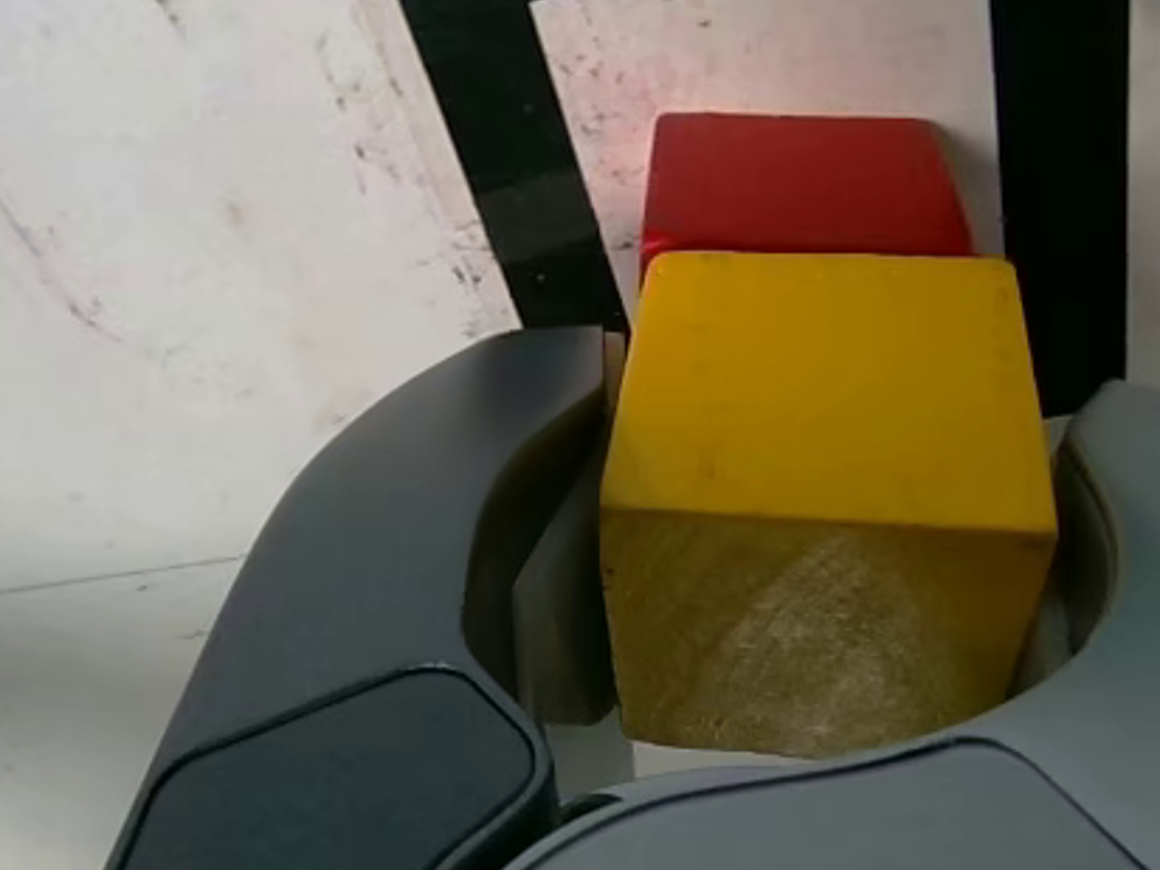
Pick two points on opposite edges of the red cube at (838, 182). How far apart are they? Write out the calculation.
Physical size ~ 4.0 cm
Edge pixels: (646, 191), (952, 178)
Apparent size = sqrt((952 - 646)**2 + (191 - 178)**2) = 306 px
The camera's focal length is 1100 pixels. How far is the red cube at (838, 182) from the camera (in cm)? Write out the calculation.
Distance from the camera = focal length * physical size / apparent size = 1100 * 4.0 / 306 = 14.4 cm
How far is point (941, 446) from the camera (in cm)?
9.7
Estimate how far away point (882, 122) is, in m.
0.156
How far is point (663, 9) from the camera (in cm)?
15.1
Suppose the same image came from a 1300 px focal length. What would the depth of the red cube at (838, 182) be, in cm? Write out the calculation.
Distance from the camera = focal length * physical size / apparent size = 1300 * 4.0 / 306 = 17.0 cm
